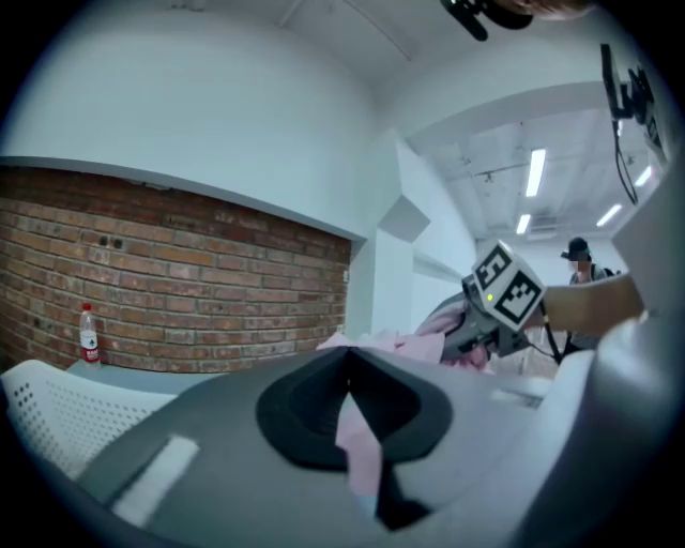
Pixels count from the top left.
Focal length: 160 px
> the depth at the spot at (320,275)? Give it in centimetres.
Roughly 82.6 centimetres
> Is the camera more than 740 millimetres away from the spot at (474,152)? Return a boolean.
True
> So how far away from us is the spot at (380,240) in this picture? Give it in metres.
Roughly 0.859 metres
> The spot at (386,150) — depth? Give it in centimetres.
Roughly 84.5 centimetres
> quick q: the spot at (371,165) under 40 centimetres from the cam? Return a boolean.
False
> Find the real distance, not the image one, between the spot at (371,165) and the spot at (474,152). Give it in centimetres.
Roughly 213.8 centimetres
